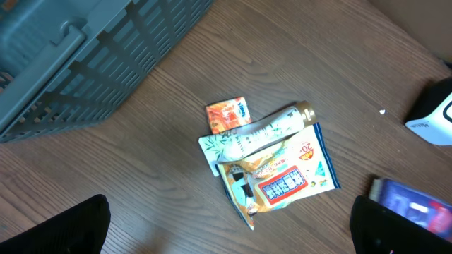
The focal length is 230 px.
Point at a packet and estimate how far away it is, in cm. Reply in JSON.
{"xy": [286, 173], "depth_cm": 41.7}
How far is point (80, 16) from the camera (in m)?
0.422
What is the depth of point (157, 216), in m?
0.429
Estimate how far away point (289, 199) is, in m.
0.401
